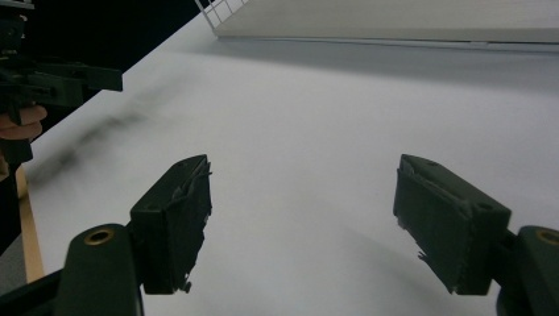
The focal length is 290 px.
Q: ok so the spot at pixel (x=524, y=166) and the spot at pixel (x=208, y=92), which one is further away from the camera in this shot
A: spot at pixel (x=208, y=92)
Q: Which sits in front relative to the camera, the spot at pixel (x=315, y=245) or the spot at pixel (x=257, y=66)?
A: spot at pixel (x=315, y=245)
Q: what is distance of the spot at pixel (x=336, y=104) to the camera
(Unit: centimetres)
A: 22
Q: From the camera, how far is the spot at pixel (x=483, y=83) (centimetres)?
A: 18
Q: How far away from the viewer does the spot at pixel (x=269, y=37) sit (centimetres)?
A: 34
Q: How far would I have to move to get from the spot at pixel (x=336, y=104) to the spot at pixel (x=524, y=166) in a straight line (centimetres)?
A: 12
